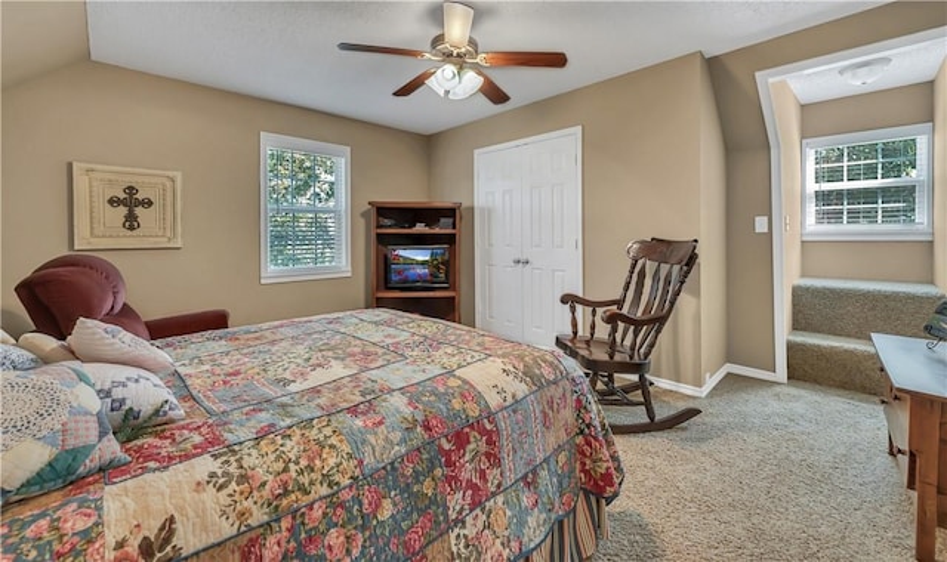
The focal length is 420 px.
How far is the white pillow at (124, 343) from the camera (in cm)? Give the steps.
Endpoints: (65, 341), (173, 360)
Physical span ~ 30.2 cm
Span in the image = sqrt((173 - 65)**2 + (360 - 341)**2) = 110 px
Distance = focal length * physical span / span in the image = 420 * 30.2 / 110 = 115.3 cm
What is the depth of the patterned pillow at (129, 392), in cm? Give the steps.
Endpoints: (60, 363), (184, 416)
Physical span ~ 30.3 cm
Span in the image = sqrt((184 - 60)**2 + (416 - 363)**2) = 135 px
Distance = focal length * physical span / span in the image = 420 * 30.3 / 135 = 94.3 cm
